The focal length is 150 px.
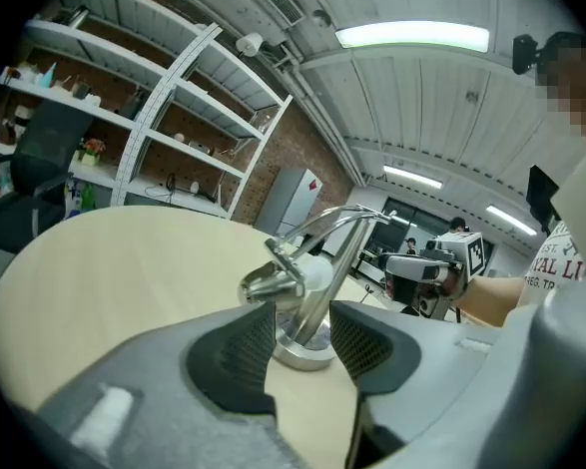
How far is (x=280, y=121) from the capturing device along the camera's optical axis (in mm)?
1921

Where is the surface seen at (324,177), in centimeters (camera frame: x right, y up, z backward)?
(73.3, 133.2, -328.6)

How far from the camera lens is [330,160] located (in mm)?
3181

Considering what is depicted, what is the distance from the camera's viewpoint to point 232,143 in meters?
1.64

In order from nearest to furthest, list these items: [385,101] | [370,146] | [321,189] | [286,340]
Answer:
1. [286,340]
2. [385,101]
3. [370,146]
4. [321,189]

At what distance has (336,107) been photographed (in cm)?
206.2

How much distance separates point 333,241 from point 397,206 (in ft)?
7.60

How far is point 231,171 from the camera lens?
1258 mm

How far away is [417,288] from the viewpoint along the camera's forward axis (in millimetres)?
200

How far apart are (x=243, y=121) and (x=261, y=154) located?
3.046 feet

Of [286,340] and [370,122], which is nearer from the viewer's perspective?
[286,340]

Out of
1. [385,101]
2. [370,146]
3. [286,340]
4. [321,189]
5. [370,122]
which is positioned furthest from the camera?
[321,189]

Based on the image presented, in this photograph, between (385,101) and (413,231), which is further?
(413,231)

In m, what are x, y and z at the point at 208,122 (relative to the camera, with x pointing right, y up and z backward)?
(-0.947, 1.227, -1.296)

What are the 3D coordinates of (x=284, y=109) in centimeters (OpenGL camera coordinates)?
(-10.2, 125.4, -123.6)

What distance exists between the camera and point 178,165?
1.35 meters

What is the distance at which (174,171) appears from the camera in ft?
4.42

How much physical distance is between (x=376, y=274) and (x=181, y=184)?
4.66 metres

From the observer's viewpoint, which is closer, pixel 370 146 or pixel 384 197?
pixel 370 146

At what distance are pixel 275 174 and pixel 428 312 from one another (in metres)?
2.47

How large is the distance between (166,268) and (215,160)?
1196mm

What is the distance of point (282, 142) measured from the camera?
212.3 cm

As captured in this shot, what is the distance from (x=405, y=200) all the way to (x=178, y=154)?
5.08 m
